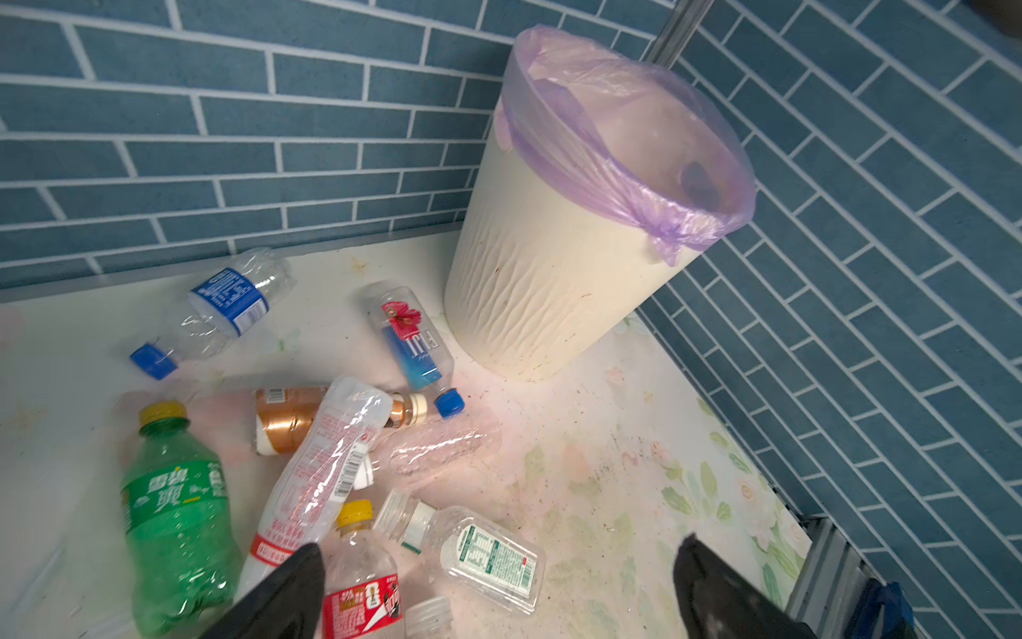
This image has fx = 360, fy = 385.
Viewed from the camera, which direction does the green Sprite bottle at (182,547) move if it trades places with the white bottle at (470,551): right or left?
Right
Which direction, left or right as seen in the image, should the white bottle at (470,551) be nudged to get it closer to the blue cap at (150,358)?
Left
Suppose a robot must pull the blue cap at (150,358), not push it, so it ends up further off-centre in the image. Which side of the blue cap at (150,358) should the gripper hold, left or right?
Left
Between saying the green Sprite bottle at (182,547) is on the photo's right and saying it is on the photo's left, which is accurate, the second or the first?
The second
